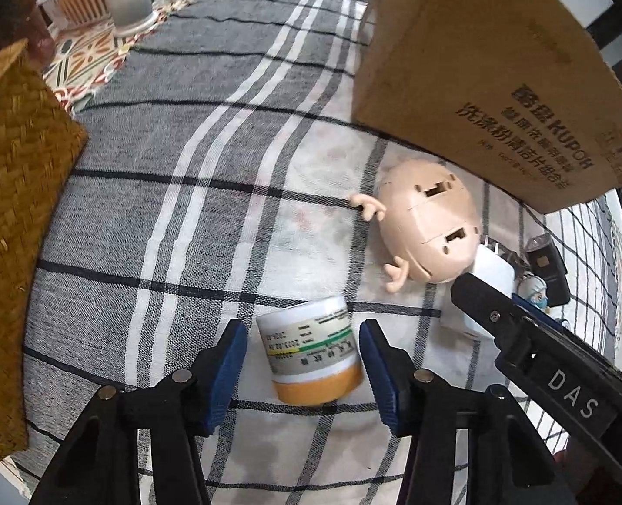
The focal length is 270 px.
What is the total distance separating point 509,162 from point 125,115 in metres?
0.27

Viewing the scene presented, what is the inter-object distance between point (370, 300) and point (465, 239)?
0.06 metres

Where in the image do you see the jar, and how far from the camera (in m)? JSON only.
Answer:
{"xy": [313, 352], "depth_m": 0.094}

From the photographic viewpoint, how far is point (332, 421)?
125mm

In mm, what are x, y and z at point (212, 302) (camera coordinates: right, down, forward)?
(-49, 25, 126)

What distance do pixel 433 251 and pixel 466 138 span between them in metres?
0.09

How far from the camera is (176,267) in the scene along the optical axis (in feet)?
0.41

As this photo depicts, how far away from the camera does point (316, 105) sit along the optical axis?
16.2 centimetres

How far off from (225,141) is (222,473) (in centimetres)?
19.4

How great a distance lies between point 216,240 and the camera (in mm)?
132

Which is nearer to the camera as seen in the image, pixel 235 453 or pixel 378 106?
pixel 235 453

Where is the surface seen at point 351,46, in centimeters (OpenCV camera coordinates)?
(3.8, -18.6, 18.7)

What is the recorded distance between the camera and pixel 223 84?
15.2 centimetres

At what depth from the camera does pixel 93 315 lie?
0.11 metres

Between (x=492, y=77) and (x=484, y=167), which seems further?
(x=484, y=167)

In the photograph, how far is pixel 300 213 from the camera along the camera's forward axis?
145mm

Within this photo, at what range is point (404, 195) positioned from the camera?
12.0 centimetres
